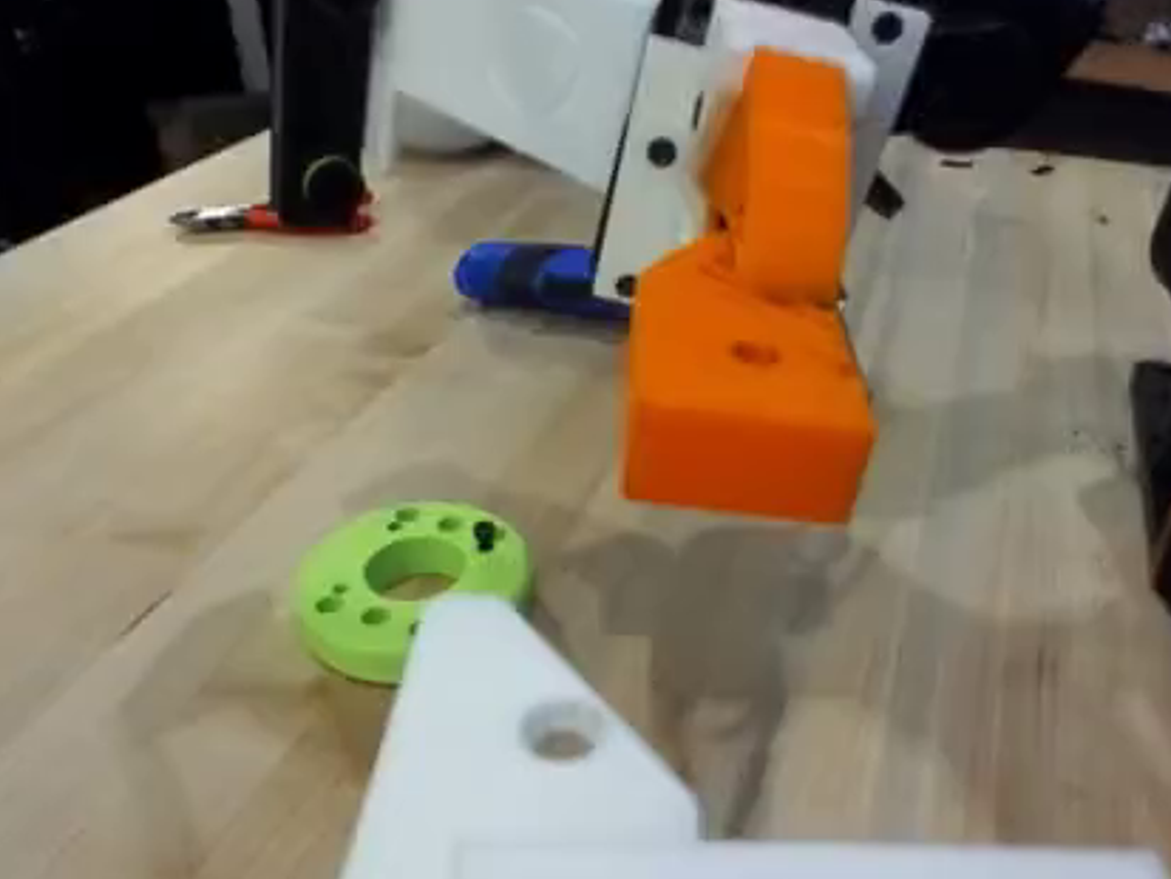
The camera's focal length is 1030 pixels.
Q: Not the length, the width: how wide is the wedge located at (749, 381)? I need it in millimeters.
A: Best guess: 37 mm.
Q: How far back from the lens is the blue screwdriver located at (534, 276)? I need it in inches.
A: I'd say 23.6 in.
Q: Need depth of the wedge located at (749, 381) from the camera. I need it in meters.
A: Approximately 0.161 m.
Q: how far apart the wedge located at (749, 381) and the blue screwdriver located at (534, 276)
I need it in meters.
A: It comes to 0.460 m.
